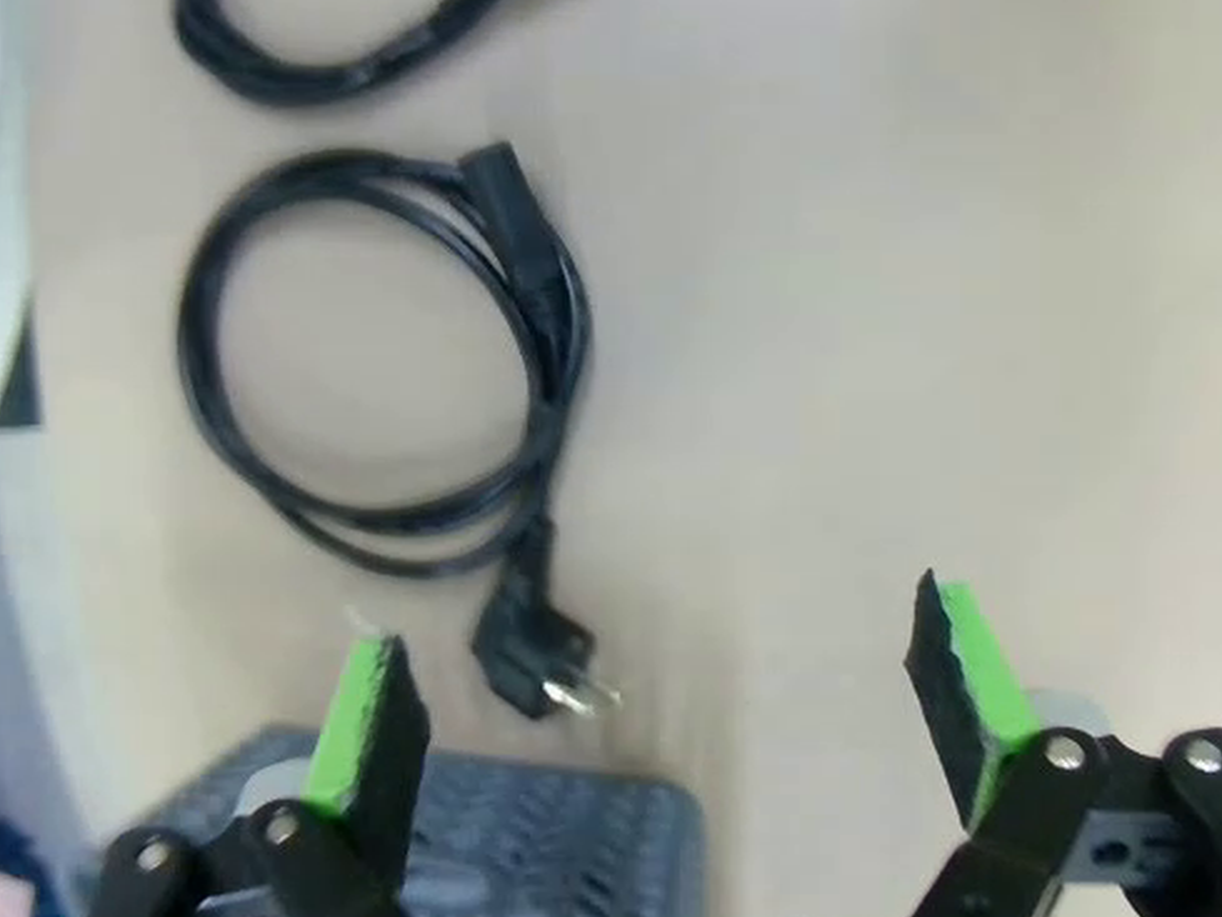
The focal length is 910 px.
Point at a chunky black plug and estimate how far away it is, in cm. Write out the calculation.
Position in the image: (533, 650)
Endpoints: (473, 651), (567, 615)
Apparent span = sqrt((567 - 473)^2 + (651 - 615)^2) = 101 px
Real span: about 3.5 cm
Distance from the camera = focal length * real span / apparent span = 910 * 3.5 / 101 = 31.5 cm
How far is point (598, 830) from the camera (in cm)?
29.0
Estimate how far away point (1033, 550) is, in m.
0.294
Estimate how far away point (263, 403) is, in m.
0.322
